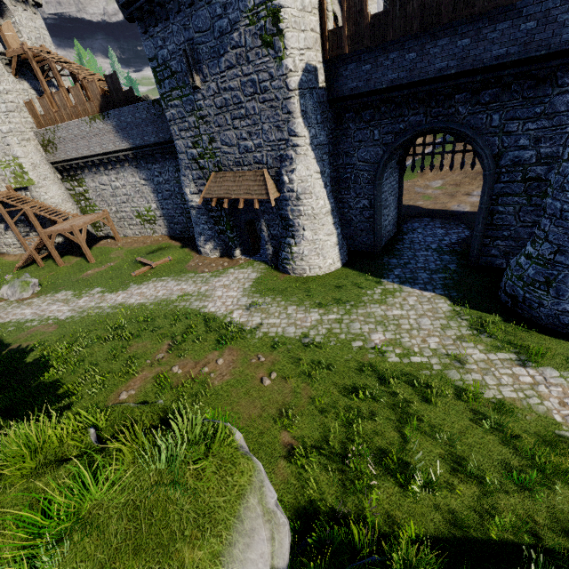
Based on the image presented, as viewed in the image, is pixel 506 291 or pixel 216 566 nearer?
pixel 216 566

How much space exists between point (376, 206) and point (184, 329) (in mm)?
12130

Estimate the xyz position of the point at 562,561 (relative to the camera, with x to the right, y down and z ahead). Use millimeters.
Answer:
(5226, 5209, 5352)

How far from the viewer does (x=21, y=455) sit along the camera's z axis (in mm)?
4750

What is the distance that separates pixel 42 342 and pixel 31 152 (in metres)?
19.4

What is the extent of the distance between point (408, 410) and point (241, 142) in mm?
14616

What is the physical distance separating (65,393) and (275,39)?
16733mm

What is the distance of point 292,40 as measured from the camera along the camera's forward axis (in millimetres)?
11664

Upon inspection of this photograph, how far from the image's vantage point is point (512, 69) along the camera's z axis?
1034cm

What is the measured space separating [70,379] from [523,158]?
20.9 metres

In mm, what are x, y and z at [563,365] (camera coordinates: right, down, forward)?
(8695, 2538, 8875)

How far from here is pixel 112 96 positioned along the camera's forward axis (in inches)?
825

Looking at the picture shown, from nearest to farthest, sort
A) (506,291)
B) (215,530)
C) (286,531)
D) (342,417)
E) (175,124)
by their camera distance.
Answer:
(215,530), (286,531), (342,417), (506,291), (175,124)

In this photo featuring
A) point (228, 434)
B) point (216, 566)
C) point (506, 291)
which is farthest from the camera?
point (506, 291)

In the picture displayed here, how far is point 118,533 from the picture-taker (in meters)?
3.91

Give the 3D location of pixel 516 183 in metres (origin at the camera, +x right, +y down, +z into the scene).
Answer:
(9.90, -4.31, 12.16)

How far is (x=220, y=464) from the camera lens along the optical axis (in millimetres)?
4688

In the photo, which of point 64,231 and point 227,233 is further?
point 64,231

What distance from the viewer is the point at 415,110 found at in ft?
42.4

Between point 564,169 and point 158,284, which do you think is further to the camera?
point 158,284

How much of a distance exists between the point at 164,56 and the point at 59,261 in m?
18.0

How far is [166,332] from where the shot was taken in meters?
13.9

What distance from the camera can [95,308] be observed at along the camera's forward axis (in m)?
17.2
